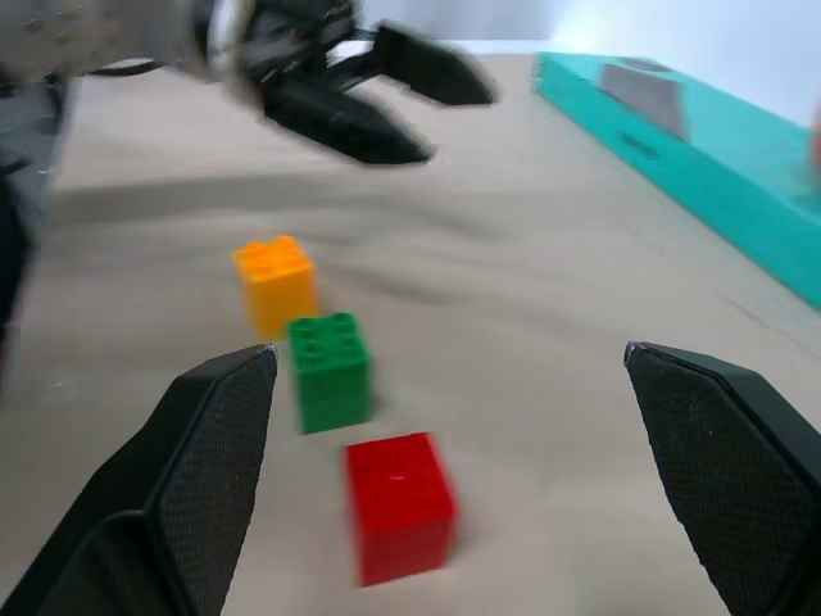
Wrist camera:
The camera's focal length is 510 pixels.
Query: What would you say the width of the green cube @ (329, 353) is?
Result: 0.028 m
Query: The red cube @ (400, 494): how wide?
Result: 0.030 m
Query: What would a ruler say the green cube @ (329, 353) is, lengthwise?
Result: 0.045 m
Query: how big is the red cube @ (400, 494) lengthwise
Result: 0.043 m
